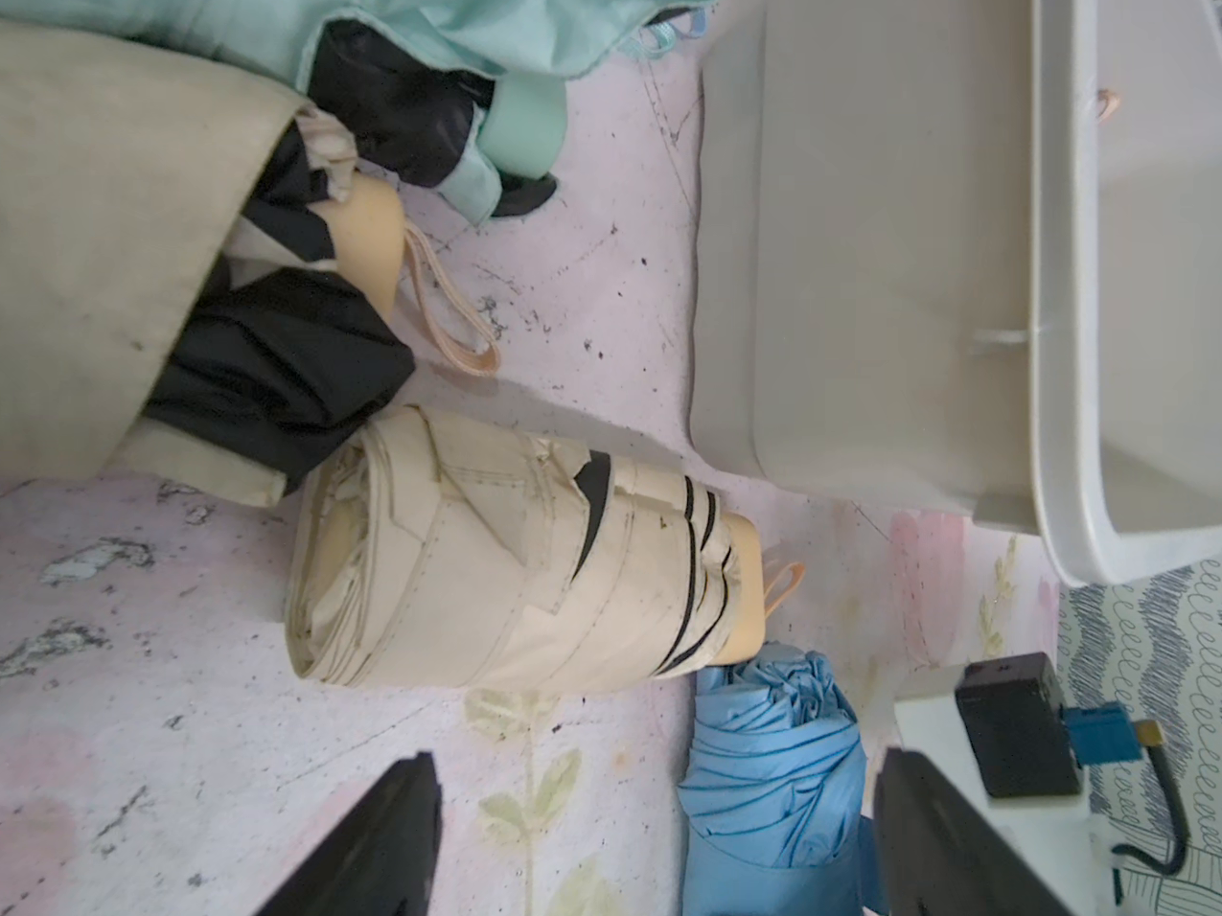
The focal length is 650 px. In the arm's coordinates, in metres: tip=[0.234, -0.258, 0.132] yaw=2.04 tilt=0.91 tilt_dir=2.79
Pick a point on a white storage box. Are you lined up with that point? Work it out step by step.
White storage box: pixel (969, 330)
Going straight down, the gripper lands at: (424, 680)
Offset right in the image: about 0.092 m
Offset up in the image: about 0.079 m
Image right, in the arm's axes = (cos(yaw), sin(yaw)) = (cos(2.04), sin(2.04)) = (-0.452, 0.892)
Image up, in the arm's axes = (-sin(yaw), cos(yaw)) = (-0.892, -0.452)
Move = offset right * image right + offset up * image up = 0.092 * (-0.452, 0.892) + 0.079 * (-0.892, -0.452) = (-0.112, 0.046) m
New position = tip + move = (0.234, -0.258) + (-0.112, 0.046) = (0.122, -0.212) m
Distance to move = sqrt((-0.112)^2 + 0.046^2) = 0.121 m
Lined up (within 0.02 m)? 0.121 >= 0.02, so no
